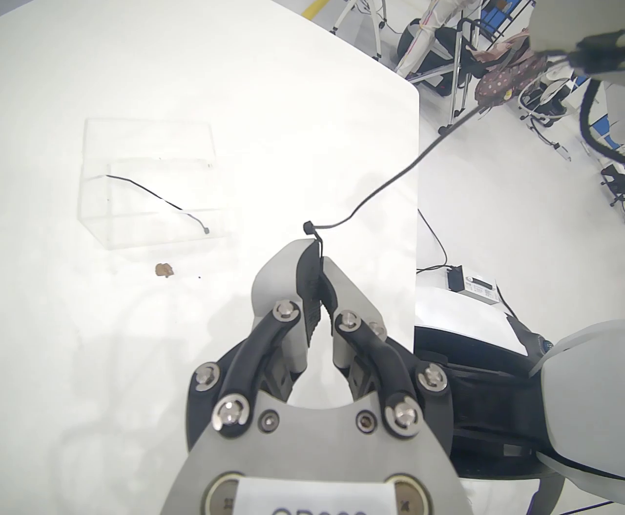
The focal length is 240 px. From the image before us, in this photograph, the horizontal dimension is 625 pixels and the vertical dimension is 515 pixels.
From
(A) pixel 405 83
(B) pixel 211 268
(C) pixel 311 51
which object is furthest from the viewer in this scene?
(A) pixel 405 83

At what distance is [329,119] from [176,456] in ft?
1.303

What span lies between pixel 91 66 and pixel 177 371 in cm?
33.5

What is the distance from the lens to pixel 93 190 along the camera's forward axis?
0.187 meters

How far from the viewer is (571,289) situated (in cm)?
160.2

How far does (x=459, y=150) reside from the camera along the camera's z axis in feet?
5.830

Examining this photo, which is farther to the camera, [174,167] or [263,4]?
[263,4]

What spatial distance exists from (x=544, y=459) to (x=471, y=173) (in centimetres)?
174.9

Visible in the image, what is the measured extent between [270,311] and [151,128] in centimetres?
25.6

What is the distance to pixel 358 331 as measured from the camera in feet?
0.271

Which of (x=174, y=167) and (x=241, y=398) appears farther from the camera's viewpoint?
(x=174, y=167)

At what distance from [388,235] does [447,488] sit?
257 millimetres

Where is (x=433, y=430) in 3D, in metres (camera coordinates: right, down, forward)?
(0.031, 0.047, 0.060)

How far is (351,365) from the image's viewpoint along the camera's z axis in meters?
0.086

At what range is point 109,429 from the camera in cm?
13.5

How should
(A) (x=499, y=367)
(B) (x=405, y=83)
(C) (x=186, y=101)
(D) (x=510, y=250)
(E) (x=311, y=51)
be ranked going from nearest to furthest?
(C) (x=186, y=101) < (E) (x=311, y=51) < (B) (x=405, y=83) < (A) (x=499, y=367) < (D) (x=510, y=250)

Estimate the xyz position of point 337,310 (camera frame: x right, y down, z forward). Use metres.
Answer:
(0.008, 0.021, 0.091)

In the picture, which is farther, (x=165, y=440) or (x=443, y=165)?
(x=443, y=165)

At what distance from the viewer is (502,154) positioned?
2.019 m

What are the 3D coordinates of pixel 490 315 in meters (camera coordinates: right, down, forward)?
(0.524, 0.176, 0.688)

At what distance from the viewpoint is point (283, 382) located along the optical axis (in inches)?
3.47

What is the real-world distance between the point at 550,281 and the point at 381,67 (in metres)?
1.935

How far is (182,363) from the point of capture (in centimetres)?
16.5
